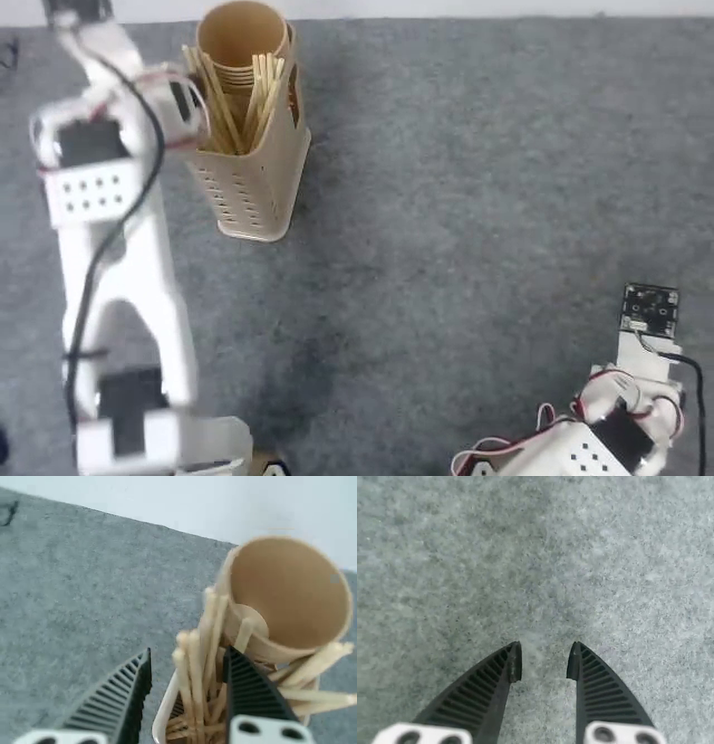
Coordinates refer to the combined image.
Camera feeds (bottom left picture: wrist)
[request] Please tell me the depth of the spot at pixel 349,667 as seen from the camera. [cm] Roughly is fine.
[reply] around 30 centimeters
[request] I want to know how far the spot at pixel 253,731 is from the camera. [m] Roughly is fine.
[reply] around 0.07 meters
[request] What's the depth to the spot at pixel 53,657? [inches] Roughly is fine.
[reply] around 10 inches
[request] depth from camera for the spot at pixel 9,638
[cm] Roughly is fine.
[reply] around 27 centimeters
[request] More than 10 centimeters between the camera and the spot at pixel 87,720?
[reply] no
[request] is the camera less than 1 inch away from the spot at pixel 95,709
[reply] no
